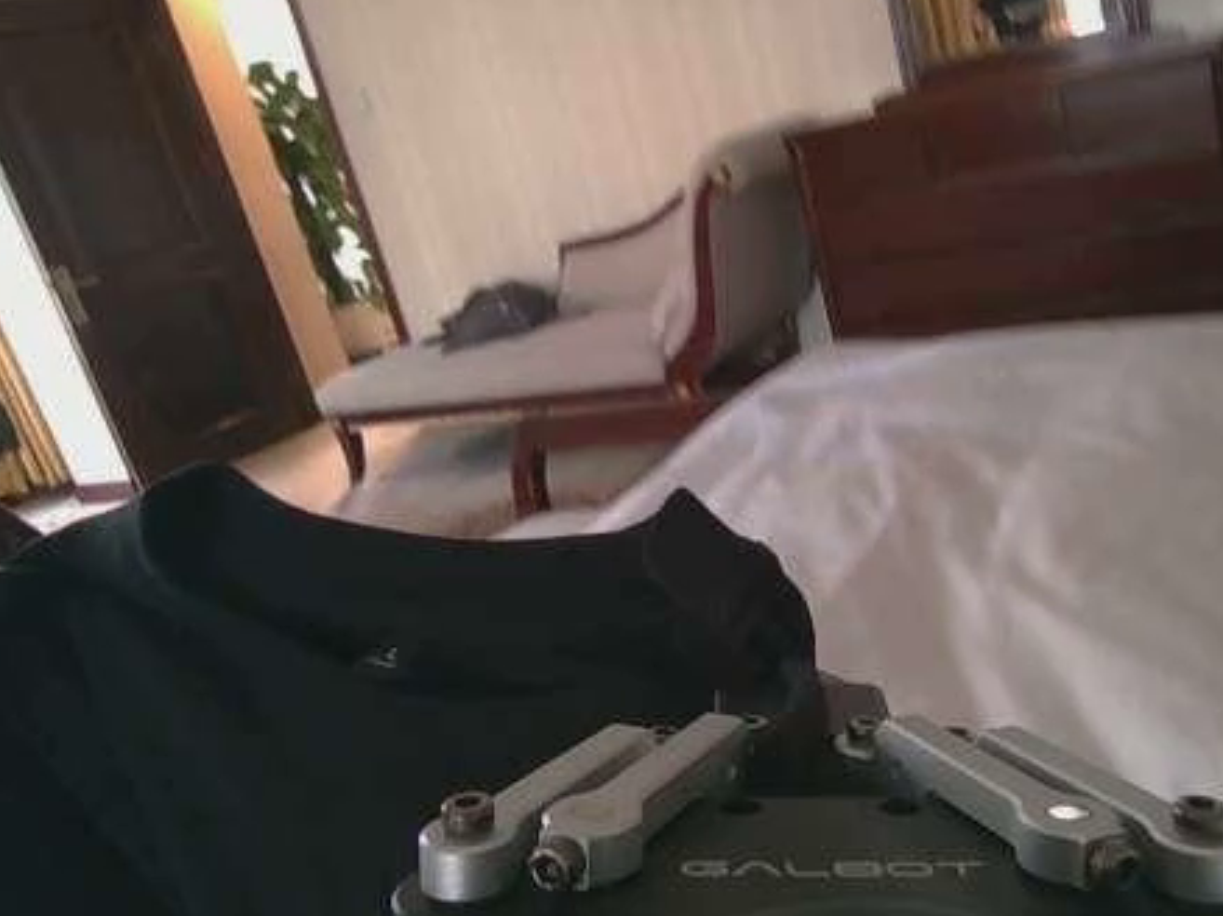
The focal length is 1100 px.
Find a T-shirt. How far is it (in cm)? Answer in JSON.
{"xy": [1017, 4], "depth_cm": 306.9}
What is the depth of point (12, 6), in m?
4.195
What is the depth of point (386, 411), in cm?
377.3
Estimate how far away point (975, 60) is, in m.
3.178
